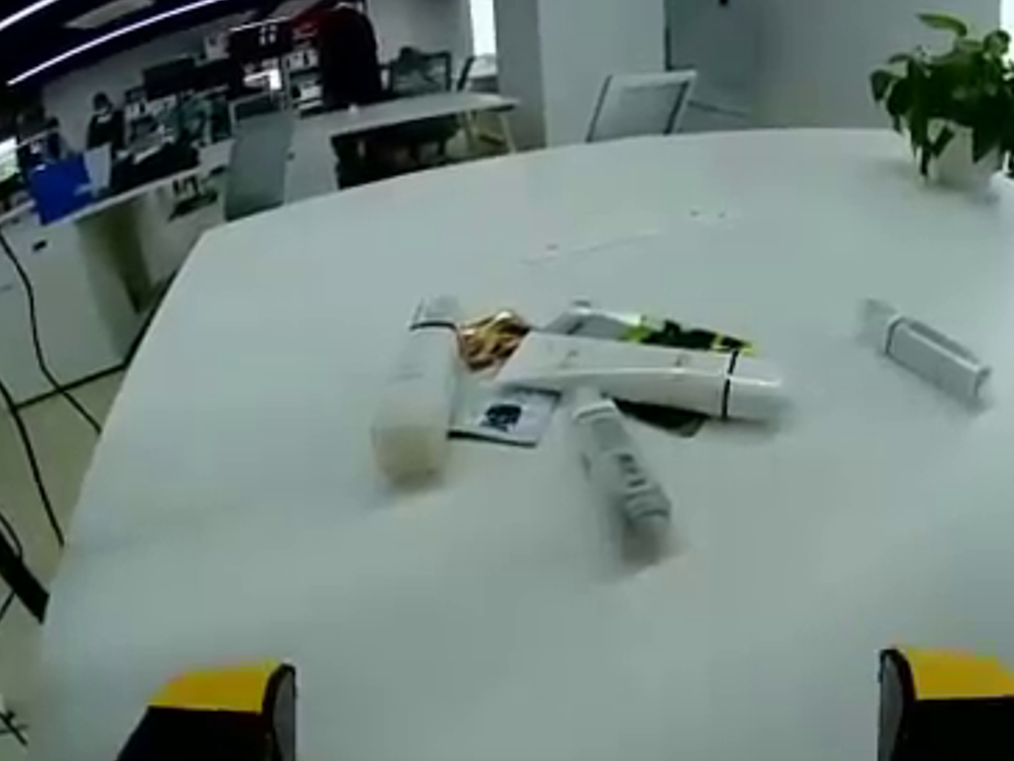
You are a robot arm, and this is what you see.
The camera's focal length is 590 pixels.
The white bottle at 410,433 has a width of four centimetres.
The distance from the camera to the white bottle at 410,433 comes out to thirty-two centimetres.
